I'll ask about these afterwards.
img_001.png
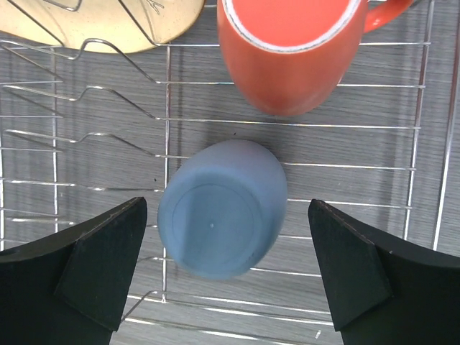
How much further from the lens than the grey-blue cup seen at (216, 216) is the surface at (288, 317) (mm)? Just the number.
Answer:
137
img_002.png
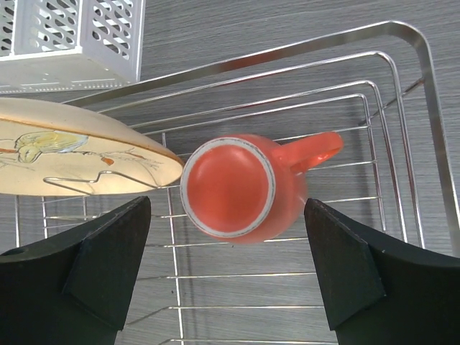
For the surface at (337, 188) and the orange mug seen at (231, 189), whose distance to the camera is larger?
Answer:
surface at (337, 188)
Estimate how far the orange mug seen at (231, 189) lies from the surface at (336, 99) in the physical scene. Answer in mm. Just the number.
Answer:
165
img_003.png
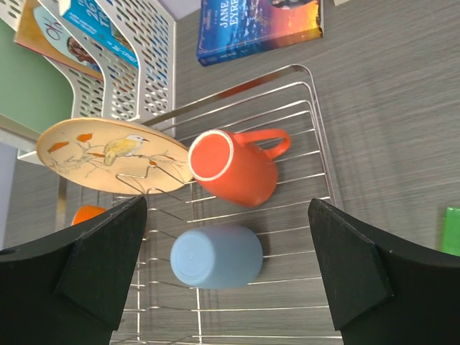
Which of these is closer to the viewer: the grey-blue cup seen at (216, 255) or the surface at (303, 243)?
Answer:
grey-blue cup seen at (216, 255)
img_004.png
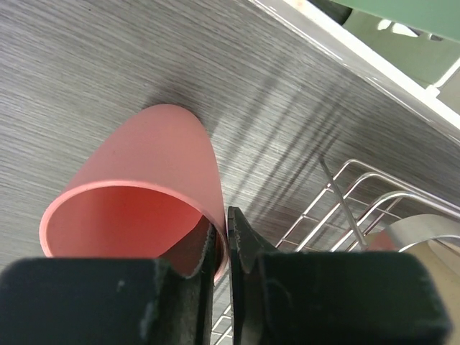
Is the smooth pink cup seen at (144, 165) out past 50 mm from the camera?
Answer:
yes
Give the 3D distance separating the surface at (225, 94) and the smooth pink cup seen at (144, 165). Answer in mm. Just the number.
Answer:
104
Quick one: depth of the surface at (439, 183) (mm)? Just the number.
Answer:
250
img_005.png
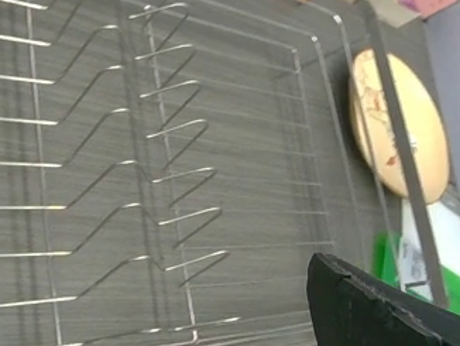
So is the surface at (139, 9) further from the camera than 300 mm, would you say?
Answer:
yes
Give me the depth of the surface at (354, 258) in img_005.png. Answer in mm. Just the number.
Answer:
606
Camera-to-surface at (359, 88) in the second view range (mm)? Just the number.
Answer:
260
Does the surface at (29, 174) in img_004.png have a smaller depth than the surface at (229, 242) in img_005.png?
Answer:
yes
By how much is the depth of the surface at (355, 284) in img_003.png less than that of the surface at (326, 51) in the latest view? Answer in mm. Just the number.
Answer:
594
